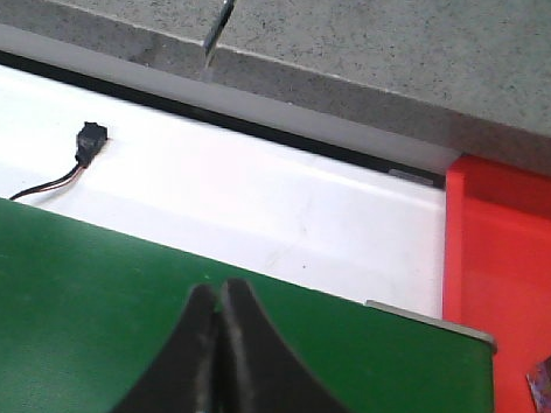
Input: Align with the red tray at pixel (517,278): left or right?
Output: right
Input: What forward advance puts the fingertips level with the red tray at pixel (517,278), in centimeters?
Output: around 29.7 centimeters
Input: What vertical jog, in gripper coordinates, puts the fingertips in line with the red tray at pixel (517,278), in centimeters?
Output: 16.5 centimeters down
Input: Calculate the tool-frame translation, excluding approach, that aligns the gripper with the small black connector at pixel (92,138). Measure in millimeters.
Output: 109 millimeters to the left, 74 millimeters down
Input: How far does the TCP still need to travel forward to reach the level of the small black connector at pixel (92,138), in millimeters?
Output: around 368 millimeters
